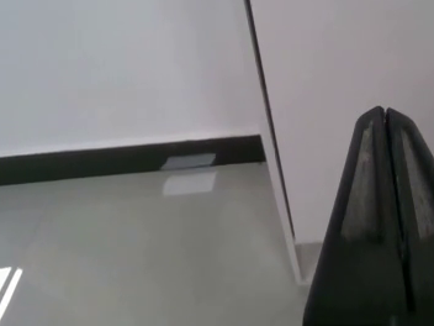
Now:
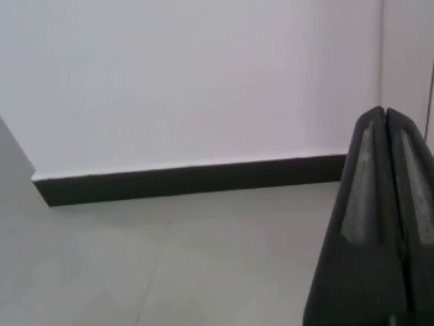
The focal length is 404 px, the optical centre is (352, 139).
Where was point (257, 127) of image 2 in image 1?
[130, 107]
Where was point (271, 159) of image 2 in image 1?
[158, 142]
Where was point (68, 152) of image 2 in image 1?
out of view
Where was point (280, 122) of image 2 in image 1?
[158, 102]
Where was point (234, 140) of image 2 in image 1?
[106, 121]
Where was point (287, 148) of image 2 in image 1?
[175, 130]
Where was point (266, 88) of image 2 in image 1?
[128, 63]
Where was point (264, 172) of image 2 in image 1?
[151, 156]
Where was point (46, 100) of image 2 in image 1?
out of view
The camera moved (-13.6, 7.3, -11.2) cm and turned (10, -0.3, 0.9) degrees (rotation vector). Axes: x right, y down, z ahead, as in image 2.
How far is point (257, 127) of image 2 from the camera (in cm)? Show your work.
Same point in image 1: (130, 107)
Lens distortion: small
Corrected for the turn = (130, 107) rotated by (-10, 0.3, -0.9) degrees = (132, 181)
Shift in x = 132 - 257 = -125 px
Pixels from centre = 132 - 352 = -220 px
Depth = (focal length * move right - pixels from centre * move ahead) / shift = (404 * (-13.6) - (-220) * (-11.2)) / (-125) = (-5494.4 - 2464) / (-125) = -7958.4 / (-125) = 63.7 cm
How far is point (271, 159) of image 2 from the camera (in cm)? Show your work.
Same point in image 1: (158, 142)
Lens distortion: small
Corrected for the turn = (158, 142) rotated by (-10, 0.3, -0.9) degrees = (158, 216)
Shift in x = 158 - 271 = -113 px
Pixels from centre = 158 - 352 = -194 px
Depth = (focal length * move right - pixels from centre * move ahead) / shift = (404 * (-13.6) - (-194) * (-11.2)) / (-113) = (-5494.4 - 2172.8) / (-113) = -7667.2 / (-113) = 67.9 cm
